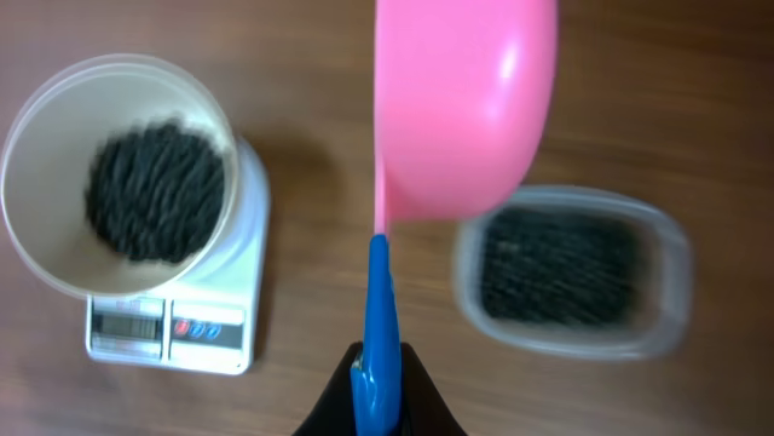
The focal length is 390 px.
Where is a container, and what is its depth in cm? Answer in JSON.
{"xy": [648, 334], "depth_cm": 28.9}
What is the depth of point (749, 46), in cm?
36.7
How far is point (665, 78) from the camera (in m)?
0.368
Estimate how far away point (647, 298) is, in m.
0.311
